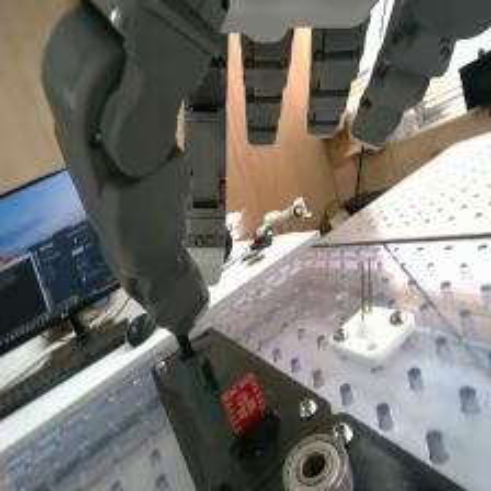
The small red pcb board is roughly 1.9 cm across.
